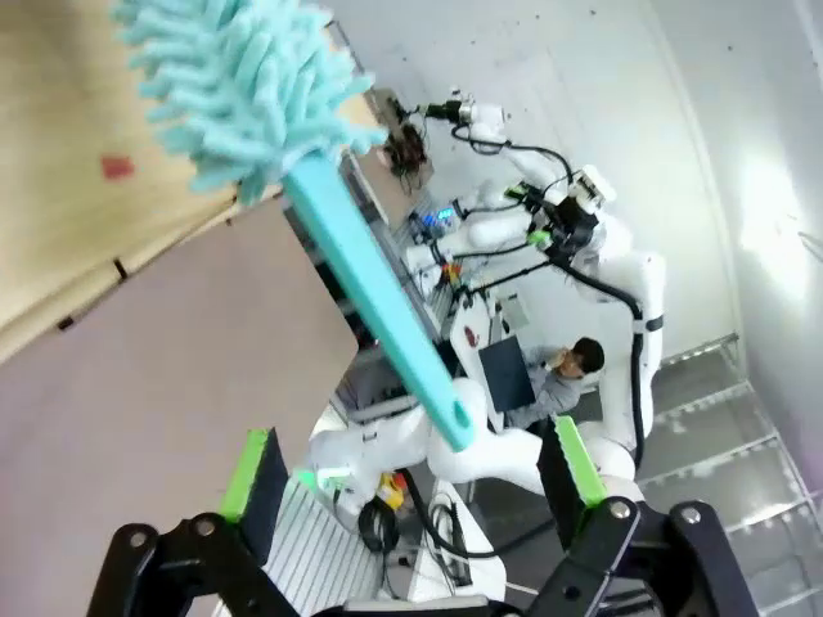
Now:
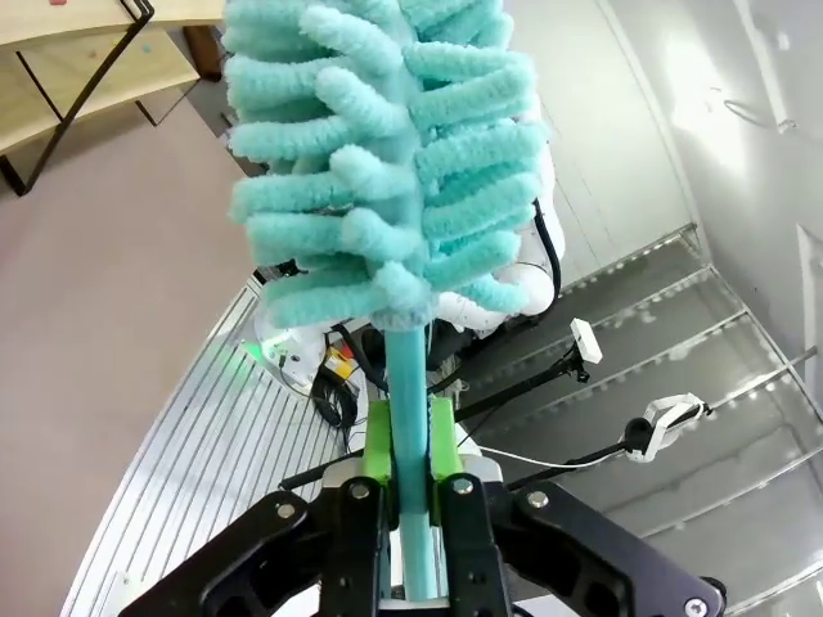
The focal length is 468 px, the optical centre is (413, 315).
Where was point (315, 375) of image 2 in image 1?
[365, 504]
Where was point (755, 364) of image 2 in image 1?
[776, 491]
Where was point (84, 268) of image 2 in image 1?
[141, 425]
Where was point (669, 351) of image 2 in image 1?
[693, 466]
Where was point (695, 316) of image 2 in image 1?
[724, 433]
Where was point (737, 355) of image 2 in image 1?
[760, 480]
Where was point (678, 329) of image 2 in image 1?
[706, 445]
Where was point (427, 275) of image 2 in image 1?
moved
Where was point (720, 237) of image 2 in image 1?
[762, 355]
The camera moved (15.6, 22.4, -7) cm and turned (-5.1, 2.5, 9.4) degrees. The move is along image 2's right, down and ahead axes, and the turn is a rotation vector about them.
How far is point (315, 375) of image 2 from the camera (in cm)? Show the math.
Match in image 1: (365, 504)
Lens distortion: too large to triangulate
Depth ≈ 117.6 cm
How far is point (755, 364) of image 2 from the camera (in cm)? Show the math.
Match in image 1: (776, 491)
Lens distortion: too large to triangulate
Depth ≈ 242.2 cm
